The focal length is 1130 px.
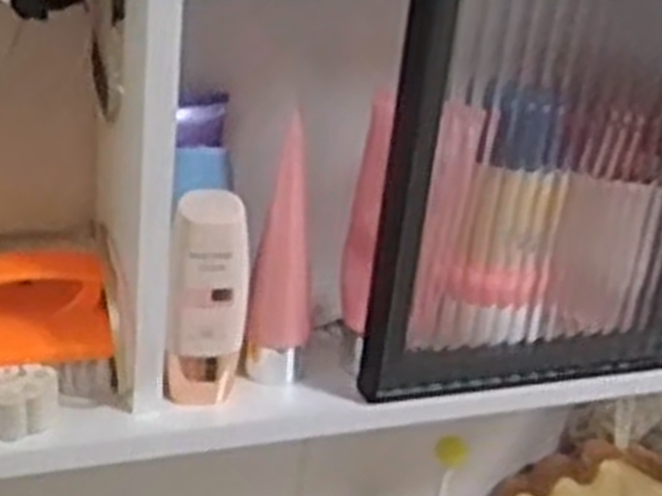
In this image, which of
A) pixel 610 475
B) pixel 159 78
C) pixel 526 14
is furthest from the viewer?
pixel 610 475

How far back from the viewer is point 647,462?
2.558 ft

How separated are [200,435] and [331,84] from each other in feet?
0.632

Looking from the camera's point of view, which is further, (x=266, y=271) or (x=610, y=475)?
(x=610, y=475)

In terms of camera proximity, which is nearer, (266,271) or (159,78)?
(159,78)

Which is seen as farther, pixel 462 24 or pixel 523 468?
pixel 523 468

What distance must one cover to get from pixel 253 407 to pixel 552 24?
0.237 metres

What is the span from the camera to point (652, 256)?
63.2cm

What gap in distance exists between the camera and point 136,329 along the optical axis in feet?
1.749

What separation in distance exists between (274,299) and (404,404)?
87 millimetres

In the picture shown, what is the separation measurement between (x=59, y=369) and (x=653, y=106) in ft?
1.090

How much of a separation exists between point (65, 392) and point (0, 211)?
0.100 metres

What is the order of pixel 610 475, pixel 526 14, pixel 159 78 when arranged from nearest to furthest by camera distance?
1. pixel 159 78
2. pixel 526 14
3. pixel 610 475

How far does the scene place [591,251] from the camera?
62.4 cm

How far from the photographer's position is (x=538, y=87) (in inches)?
22.50

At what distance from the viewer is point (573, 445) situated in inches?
31.81

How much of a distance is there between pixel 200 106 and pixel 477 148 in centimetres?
14.0

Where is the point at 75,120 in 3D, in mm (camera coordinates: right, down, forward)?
(-129, -65, 562)

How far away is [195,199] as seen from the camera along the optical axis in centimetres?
52.8

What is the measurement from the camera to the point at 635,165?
0.613 metres

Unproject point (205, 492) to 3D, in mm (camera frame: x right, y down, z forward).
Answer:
(-86, 167, 763)

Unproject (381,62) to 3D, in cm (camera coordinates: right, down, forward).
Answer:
(2.5, -9.3, 57.5)

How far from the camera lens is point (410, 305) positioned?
577mm
